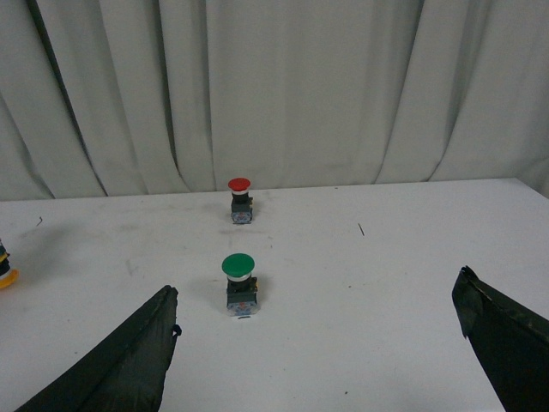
Of point (236, 263) and the yellow button near (5, 273), the more remote from the camera is the yellow button near (5, 273).
Measured from the camera, point (329, 208) is 65.3 cm away.
In camera coordinates, point (373, 335) has a depth of 40.1 cm.
Of point (453, 21) and point (370, 178), the one farther from the camera is point (370, 178).
As far as I can tell, point (63, 239) is 58.3 cm from the camera.
The straight-line distance between the yellow button near (5, 273) and point (373, 335) is 50.0 cm.
The camera is separated from point (162, 142) by 62.6 cm.
